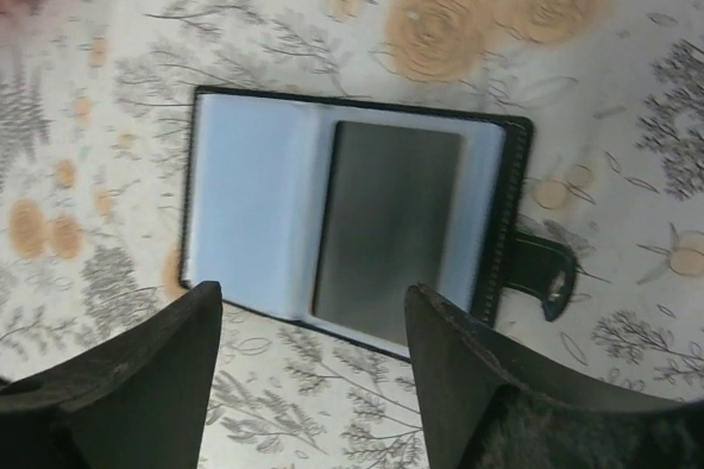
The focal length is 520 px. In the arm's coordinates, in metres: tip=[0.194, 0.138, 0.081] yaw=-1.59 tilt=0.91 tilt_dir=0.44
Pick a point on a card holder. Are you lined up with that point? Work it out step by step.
Card holder: pixel (353, 195)
Going straight down, the gripper lands at: (395, 265)
Offset right in the image ≈ -0.018 m
Offset up in the image ≈ 0.028 m
Image right, in the arm's axes = (cos(yaw), sin(yaw)) = (cos(-1.59), sin(-1.59)) = (-0.019, -1.000)
Image up, in the arm's axes = (-sin(yaw), cos(yaw)) = (1.000, -0.019)
Move = offset right · image right + offset up · image up = -0.018 · (-0.019, -1.000) + 0.028 · (1.000, -0.019) = (0.028, 0.017) m
Target = tip + move = (0.194, 0.138) + (0.028, 0.017) = (0.222, 0.155) m
Distance to move = √(0.028² + 0.017²) = 0.033 m
Lined up (within 0.02 m)? 0.033 ≥ 0.02, so no
